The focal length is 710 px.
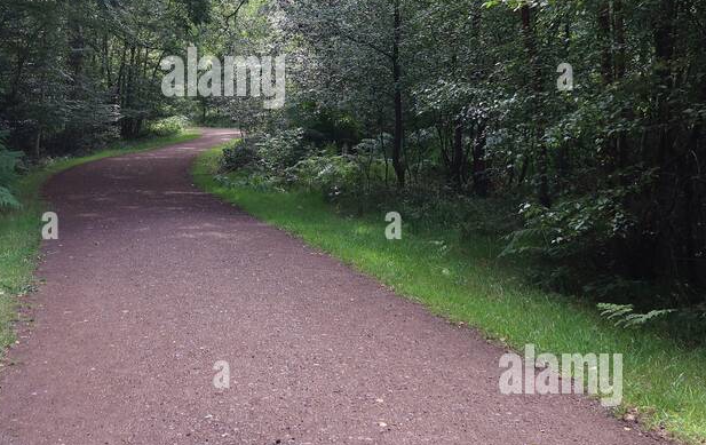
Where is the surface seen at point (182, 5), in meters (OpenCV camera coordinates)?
(-5.24, -6.70, 20.70)

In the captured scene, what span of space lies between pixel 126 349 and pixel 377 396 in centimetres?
223

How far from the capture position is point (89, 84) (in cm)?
2496

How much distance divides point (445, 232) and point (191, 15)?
32.5ft

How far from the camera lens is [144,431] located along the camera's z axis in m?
4.48

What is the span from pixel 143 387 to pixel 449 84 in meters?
7.30

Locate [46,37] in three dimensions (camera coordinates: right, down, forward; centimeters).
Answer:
(-956, -574, 2035)

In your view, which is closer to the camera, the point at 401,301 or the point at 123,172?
the point at 401,301

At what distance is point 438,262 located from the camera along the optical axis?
10027 mm

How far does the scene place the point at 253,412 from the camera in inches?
193

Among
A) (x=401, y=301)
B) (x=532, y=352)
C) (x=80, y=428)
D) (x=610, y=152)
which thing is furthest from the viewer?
(x=610, y=152)

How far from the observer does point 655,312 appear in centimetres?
693

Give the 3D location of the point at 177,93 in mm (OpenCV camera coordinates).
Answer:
(-7824, -5747, 30411)

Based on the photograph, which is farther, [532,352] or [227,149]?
[227,149]

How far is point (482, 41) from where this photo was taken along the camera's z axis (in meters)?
11.6

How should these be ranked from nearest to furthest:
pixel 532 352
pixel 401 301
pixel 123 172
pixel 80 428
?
pixel 80 428 < pixel 532 352 < pixel 401 301 < pixel 123 172

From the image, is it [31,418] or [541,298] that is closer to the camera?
[31,418]

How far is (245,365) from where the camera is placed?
5834 mm

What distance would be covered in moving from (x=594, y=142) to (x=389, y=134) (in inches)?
257

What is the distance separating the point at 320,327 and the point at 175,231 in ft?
19.2

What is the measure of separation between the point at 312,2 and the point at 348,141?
19.2 feet

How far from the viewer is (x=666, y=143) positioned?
29.2 ft

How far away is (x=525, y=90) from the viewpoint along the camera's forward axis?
381 inches
